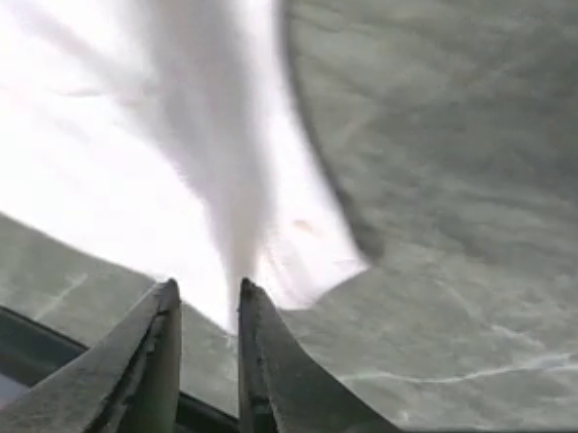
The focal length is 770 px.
Input: Tell me whether the spot at pixel 139,180 is closer to the camera than the spot at pixel 418,125. (yes/no)
Output: No.
Input: If I'm looking through this camera, how far away is the spot at pixel 495,36? Tell me briefly.
Output: In camera coordinates, the spot at pixel 495,36 has a depth of 12.8 cm.
Input: What is the distance between the camera and the spot at pixel 233,377? Tell me briefly.
Output: The distance from the camera to the spot at pixel 233,377 is 31.3 cm.
Input: Let me know the depth of the spot at pixel 545,75. Tell me briefly.
Output: The camera is separated from the spot at pixel 545,75 by 13.1 cm.
Input: Distance between the spot at pixel 495,36 and the spot at pixel 264,157 please
Tell me briefly.
Output: Straight-line distance, the spot at pixel 495,36 to the spot at pixel 264,157: 6.3 cm.
